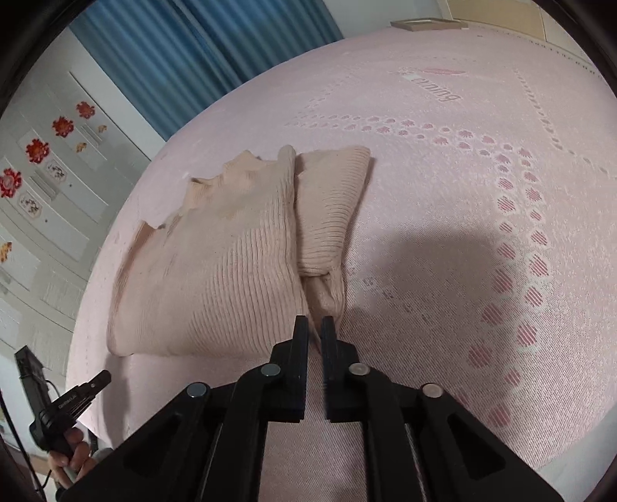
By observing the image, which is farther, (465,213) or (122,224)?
(122,224)

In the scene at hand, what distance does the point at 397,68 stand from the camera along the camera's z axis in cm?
36.7

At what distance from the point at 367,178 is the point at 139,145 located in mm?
2766

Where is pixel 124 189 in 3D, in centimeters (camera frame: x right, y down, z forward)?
(-175.1, -69.1, 166.6)

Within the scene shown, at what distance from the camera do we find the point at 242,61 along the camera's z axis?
135.6 centimetres

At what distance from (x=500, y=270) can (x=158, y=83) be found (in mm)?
2521

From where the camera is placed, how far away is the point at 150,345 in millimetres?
206

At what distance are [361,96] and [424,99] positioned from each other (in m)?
0.116

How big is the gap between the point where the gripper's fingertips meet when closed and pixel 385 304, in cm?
5.1

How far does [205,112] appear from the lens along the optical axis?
3.582 feet

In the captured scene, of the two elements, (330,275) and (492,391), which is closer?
(492,391)

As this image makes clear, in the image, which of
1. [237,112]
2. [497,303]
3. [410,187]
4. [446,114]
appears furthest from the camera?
[237,112]

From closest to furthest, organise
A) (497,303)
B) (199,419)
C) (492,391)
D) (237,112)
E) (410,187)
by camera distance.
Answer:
1. (199,419)
2. (492,391)
3. (497,303)
4. (410,187)
5. (237,112)

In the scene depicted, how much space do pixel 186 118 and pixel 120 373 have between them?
2.276 meters

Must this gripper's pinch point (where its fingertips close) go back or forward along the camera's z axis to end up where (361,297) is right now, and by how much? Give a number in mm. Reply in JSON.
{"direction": "forward", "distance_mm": 29}

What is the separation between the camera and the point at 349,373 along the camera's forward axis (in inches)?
2.99

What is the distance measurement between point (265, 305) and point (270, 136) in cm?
33.3

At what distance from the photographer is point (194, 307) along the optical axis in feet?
0.554

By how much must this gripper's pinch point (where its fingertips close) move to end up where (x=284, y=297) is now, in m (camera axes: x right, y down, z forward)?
(-0.019, -0.014, 0.022)

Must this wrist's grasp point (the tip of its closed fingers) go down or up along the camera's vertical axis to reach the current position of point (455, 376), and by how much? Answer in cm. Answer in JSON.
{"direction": "down", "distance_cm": 2.8}

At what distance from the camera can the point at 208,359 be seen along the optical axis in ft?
0.591

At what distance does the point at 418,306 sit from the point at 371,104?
315 millimetres

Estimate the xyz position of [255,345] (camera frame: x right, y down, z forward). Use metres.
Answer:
(-0.037, 0.055, 0.151)

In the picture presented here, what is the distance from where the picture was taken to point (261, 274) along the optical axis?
0.523 feet

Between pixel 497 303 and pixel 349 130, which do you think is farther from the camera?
pixel 349 130

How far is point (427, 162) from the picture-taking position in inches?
7.72

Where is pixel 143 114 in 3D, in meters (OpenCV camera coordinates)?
(-1.621, -1.422, 1.549)
